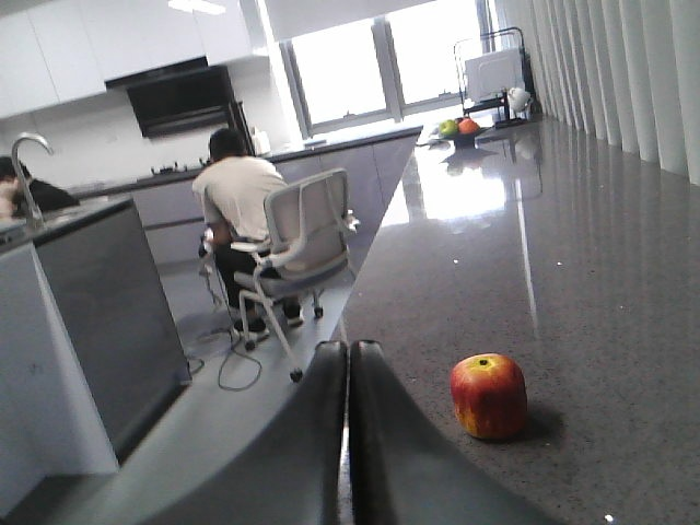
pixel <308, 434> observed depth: 8 centimetres
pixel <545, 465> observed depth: 44 centimetres
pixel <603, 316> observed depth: 65 centimetres
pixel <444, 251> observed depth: 102 centimetres
